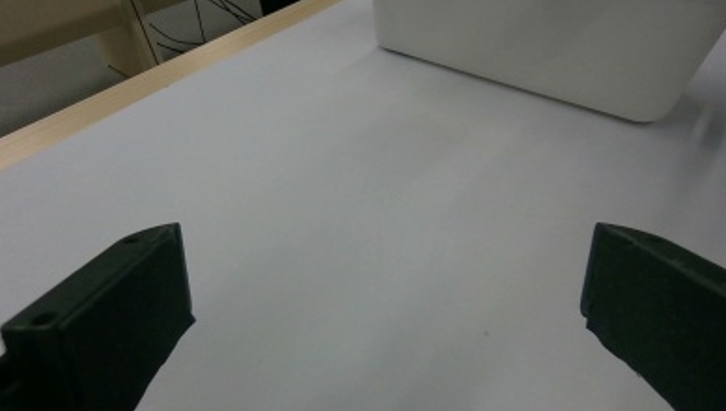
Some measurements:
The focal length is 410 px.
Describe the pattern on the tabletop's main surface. Plain, with no obvious pattern
Out of pixel 723,262 and the white bin near 555,40, which is closer in? pixel 723,262
Is pixel 139,342 further away from the camera than pixel 631,51? (Y/N) N
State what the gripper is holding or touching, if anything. The gripper is open and isn't holding anything.
What is the direct line distance between pixel 723,262 and the white bin near 555,40? Answer in cm. ~18.4 cm
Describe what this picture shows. Two dark gripper fingers are spread open above a pale tabletop with a light wood-coloured edge, with part of a white container at the top and some dark cables in the background.
Depth to pixel 495,268, please. Answer in cm. ~22.8 cm
